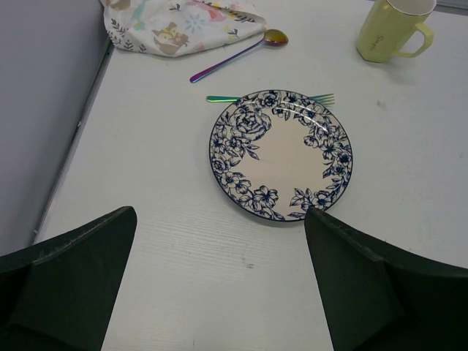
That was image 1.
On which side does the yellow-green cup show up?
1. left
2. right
2
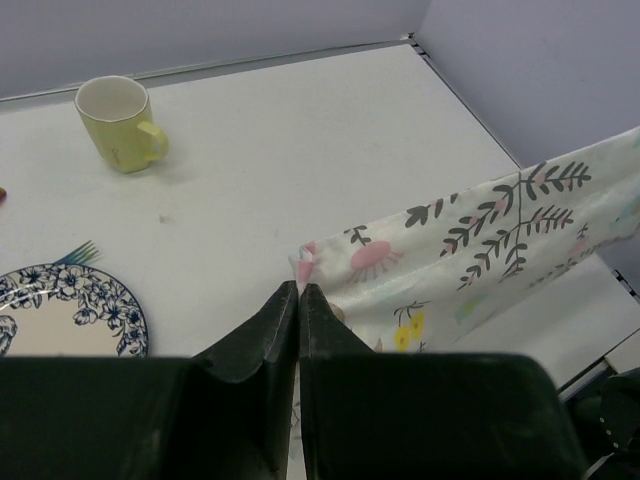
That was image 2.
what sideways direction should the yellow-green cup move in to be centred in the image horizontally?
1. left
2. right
2
